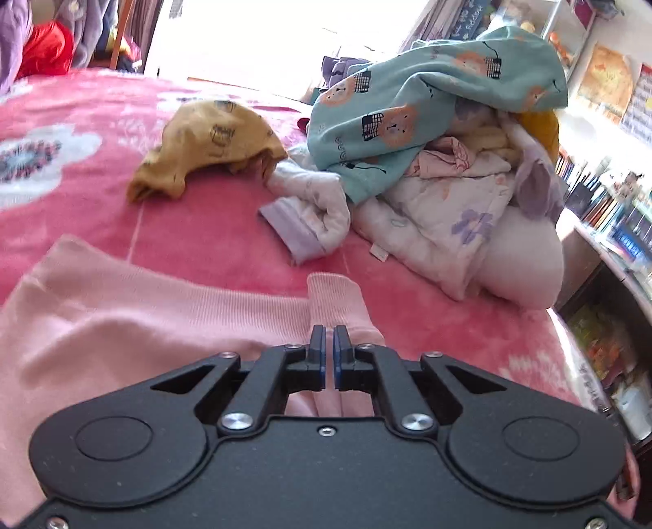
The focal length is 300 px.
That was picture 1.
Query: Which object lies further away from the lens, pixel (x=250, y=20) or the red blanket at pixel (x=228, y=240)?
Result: Pixel (x=250, y=20).
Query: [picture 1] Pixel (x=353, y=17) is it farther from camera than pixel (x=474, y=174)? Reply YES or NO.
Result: YES.
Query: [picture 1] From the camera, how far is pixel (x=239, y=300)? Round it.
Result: 0.20 meters.
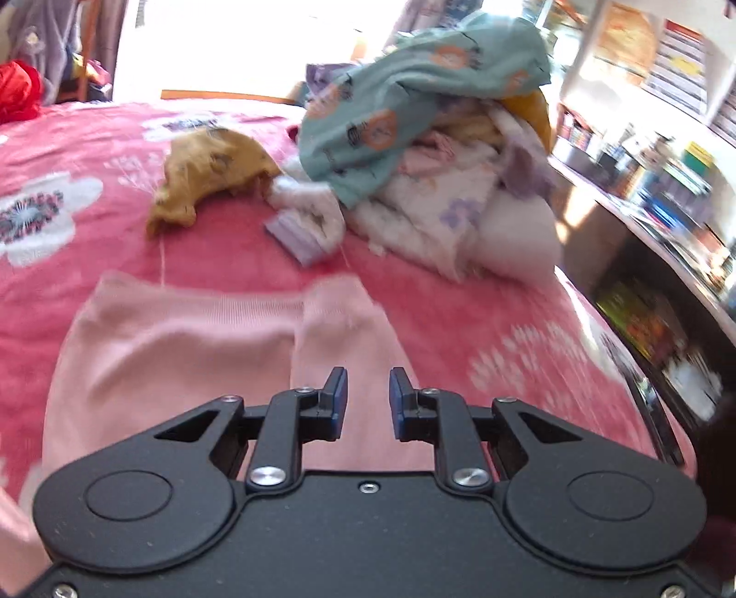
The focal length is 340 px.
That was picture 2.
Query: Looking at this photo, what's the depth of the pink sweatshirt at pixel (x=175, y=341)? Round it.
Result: 0.21 meters.
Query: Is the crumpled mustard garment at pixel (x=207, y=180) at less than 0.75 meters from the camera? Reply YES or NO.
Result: YES.
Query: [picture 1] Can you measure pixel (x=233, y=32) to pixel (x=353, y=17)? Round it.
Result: 1.23 meters.
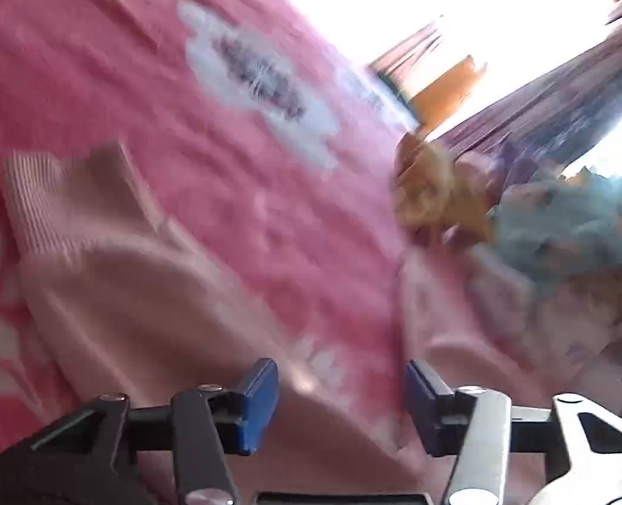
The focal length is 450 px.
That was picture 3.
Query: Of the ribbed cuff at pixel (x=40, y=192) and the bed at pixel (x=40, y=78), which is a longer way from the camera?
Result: The bed.
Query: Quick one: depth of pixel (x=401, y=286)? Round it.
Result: 0.31 meters.
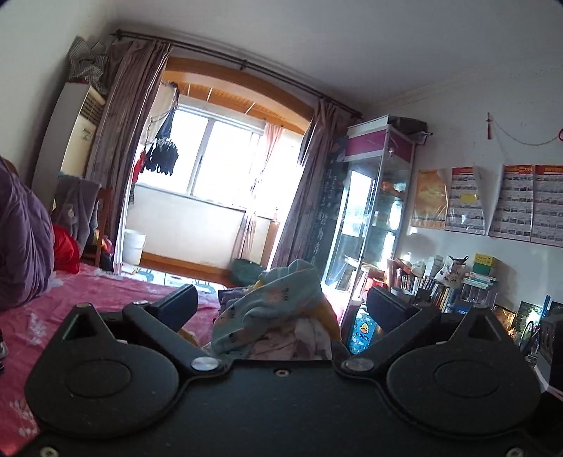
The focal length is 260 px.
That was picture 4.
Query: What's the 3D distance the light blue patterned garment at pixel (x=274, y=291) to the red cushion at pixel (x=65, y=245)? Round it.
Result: 1.00 meters.
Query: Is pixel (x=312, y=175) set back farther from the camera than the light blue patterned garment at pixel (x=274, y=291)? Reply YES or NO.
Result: YES.
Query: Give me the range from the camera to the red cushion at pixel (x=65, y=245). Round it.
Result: 0.91 meters.
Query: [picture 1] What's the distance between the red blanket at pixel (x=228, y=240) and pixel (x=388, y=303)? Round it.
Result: 0.15 meters.
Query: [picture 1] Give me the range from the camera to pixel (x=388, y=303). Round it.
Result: 0.27 meters.
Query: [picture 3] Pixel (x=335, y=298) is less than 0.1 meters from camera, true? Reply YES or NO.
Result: NO.
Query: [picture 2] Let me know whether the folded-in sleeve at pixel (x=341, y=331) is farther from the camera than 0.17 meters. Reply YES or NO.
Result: YES.
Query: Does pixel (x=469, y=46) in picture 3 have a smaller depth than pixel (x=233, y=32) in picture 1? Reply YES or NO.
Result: NO.
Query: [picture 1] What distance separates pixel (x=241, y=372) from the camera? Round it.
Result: 0.09 meters.
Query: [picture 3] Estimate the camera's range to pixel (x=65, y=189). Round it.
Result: 0.14 meters.
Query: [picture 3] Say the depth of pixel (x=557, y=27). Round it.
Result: 2.81 meters.
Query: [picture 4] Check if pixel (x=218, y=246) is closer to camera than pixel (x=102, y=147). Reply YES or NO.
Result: NO.
